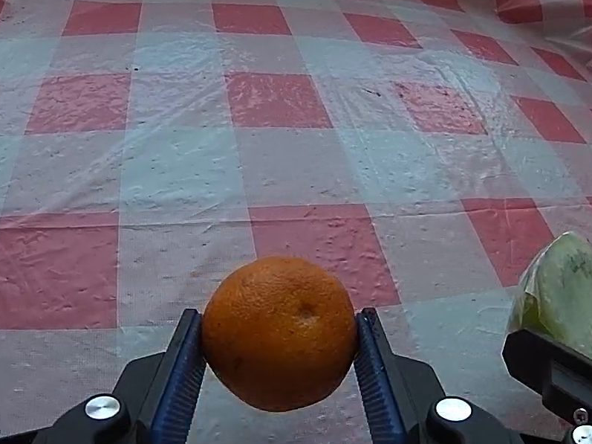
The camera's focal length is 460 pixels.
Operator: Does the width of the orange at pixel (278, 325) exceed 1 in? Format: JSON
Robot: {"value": true}
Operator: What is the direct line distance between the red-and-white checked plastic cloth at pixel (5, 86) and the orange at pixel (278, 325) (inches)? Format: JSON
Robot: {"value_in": 9}
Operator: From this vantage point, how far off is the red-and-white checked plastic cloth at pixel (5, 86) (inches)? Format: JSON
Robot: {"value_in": 9}
